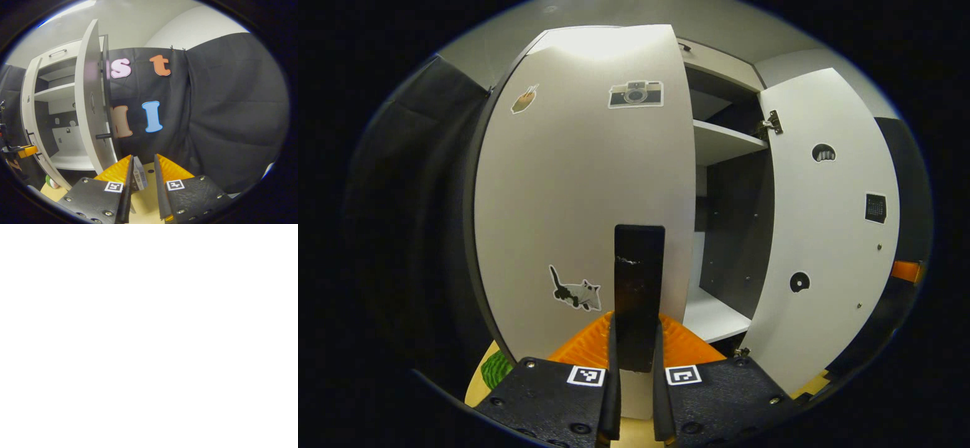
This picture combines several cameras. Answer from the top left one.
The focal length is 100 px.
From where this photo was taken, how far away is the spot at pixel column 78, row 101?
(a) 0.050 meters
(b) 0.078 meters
b
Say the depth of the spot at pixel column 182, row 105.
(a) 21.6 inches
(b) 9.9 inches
a
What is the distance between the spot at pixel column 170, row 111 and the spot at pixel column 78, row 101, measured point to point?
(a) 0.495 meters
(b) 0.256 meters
a
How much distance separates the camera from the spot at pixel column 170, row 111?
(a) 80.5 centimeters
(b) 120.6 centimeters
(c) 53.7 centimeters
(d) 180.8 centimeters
c
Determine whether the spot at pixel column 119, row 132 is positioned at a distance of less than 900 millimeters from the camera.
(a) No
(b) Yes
b
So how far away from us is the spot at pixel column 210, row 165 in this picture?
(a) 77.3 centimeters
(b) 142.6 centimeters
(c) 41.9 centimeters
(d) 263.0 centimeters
c
